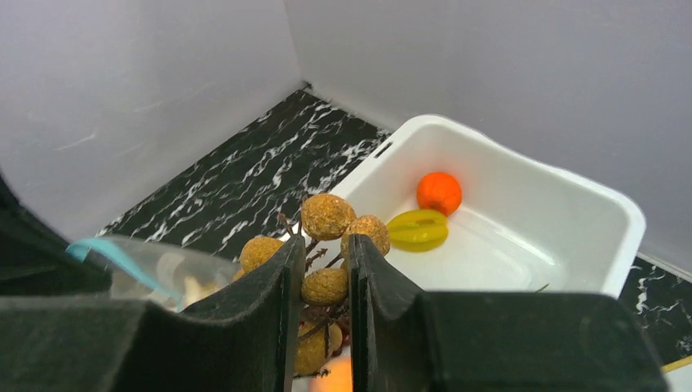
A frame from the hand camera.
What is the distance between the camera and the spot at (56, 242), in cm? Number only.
23.7

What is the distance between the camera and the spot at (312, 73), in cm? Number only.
83.5

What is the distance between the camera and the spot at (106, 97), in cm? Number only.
57.8

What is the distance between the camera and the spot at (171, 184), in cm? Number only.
69.4

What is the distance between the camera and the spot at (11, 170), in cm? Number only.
53.3

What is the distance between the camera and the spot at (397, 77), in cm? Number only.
66.3

